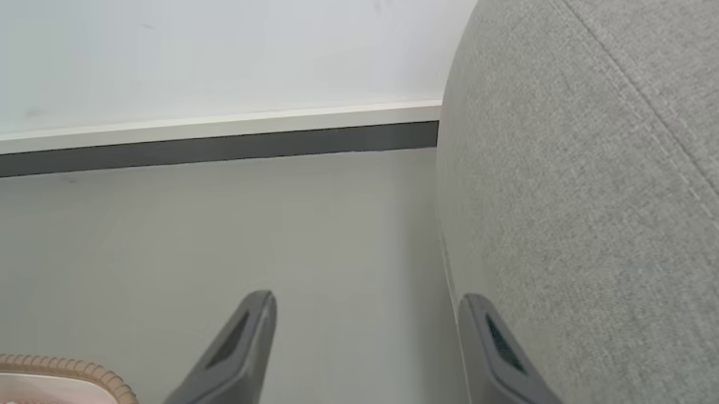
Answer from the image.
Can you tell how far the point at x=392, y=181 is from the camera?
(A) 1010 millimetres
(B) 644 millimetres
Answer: B
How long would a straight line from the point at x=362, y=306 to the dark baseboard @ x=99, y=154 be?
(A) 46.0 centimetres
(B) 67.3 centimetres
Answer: A
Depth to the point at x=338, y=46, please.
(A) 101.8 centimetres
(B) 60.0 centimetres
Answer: B
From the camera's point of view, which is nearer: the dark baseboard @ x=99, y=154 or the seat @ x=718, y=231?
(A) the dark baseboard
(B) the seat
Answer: B
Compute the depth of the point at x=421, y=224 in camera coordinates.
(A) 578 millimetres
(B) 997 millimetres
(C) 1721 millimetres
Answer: A
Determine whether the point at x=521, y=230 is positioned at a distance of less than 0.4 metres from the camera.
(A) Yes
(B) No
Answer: A
